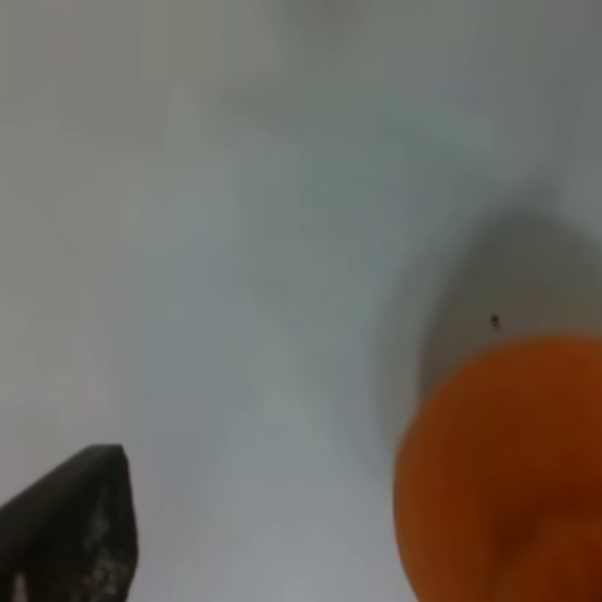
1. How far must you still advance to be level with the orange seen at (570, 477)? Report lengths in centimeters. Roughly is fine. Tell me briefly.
The approach-axis offset between the TCP and the orange seen at (570, 477) is 4 centimeters.
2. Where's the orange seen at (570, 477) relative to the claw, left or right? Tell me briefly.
The orange seen at (570, 477) lies to the gripper's right.
